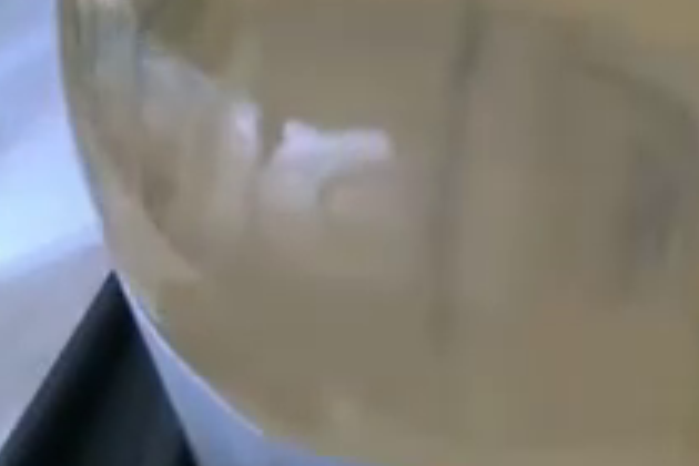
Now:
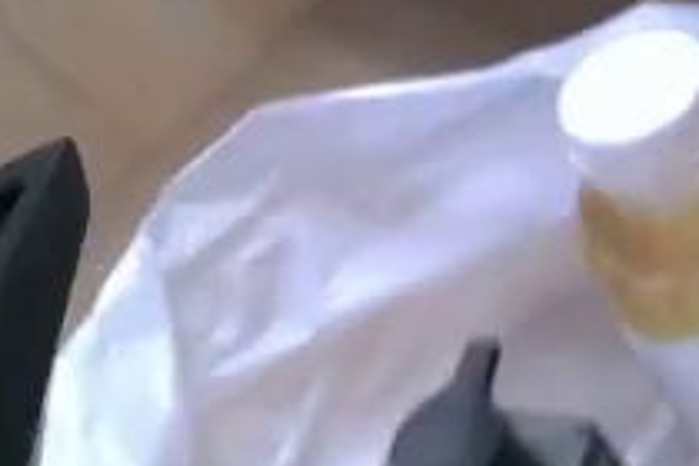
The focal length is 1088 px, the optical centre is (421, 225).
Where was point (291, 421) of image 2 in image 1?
out of view
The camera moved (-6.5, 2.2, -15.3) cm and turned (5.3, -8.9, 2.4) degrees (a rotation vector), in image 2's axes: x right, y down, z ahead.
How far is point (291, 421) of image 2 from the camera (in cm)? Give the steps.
Same point in image 1: out of view, so can't triangulate
Depth by eye ≈ 41.6 cm
